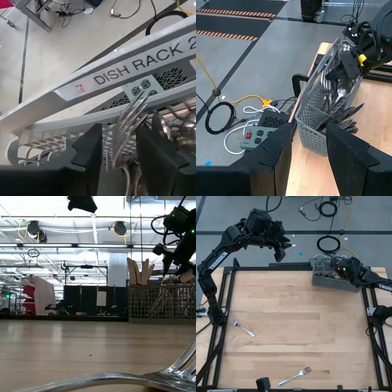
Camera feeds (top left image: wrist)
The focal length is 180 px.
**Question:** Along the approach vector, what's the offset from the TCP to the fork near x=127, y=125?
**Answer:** ~1.6 centimetres.

